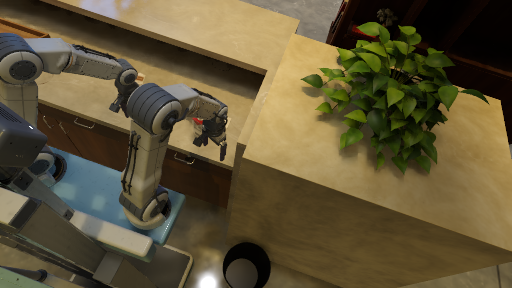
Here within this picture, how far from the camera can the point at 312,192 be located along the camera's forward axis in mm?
1024

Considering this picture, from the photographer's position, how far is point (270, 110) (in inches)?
43.06

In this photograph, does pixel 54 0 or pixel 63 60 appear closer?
pixel 63 60

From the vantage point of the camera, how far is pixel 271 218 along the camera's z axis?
4.384 ft

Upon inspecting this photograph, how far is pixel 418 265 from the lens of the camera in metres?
1.250

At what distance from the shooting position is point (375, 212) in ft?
3.281

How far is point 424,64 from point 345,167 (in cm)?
46.6

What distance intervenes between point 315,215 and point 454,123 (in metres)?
0.658

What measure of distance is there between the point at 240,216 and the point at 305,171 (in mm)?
578

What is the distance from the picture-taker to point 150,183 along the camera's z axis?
0.765 metres

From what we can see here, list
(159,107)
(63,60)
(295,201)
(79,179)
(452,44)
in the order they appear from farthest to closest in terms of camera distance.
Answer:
(452,44)
(295,201)
(79,179)
(63,60)
(159,107)

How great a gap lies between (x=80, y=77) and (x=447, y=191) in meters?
1.680

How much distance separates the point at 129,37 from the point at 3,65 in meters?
1.167

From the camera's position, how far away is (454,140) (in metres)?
1.138

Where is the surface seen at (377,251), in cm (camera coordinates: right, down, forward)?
(51.1, 45.2, 126.5)

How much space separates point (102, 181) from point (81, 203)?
8.8cm

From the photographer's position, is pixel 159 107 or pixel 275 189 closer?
pixel 159 107

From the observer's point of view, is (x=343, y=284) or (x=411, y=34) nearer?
(x=411, y=34)

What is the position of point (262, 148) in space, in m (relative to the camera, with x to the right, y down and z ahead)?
(0.022, 0.015, 1.004)

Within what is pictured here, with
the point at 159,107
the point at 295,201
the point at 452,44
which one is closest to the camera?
the point at 159,107

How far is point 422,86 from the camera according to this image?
3.257 ft

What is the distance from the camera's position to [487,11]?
1.448 meters

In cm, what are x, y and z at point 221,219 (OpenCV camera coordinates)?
(-23.5, 51.4, 204.8)
